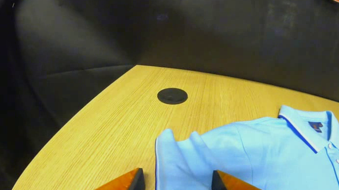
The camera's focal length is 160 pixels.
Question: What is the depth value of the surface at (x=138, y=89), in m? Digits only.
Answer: 0.28

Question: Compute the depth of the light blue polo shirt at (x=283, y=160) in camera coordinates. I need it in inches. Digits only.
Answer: 5

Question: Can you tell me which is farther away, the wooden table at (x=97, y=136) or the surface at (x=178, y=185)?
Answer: wooden table at (x=97, y=136)

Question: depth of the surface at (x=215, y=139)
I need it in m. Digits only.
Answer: 0.17

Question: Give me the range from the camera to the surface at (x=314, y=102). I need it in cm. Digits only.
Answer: 27

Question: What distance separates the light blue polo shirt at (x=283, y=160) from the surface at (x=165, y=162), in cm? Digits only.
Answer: 14

